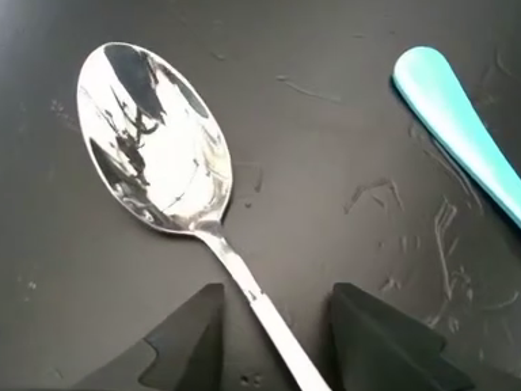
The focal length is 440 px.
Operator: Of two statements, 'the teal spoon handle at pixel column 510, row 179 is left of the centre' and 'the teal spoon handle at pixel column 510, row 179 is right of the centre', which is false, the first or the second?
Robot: the first
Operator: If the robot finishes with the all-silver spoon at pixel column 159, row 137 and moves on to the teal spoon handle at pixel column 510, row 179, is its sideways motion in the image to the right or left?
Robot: right
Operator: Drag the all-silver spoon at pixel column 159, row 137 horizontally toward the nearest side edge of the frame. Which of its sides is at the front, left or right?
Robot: left
